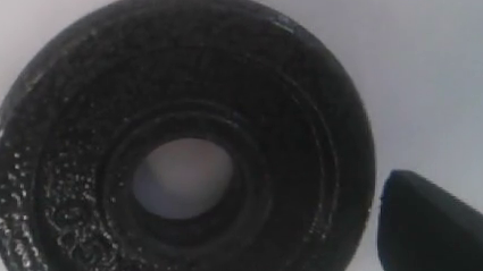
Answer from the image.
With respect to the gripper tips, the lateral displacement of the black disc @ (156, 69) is 0.3 centimetres to the left.
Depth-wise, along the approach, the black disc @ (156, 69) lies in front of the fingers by 1.6 centimetres.
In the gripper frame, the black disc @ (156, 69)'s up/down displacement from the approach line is 2.6 centimetres up.
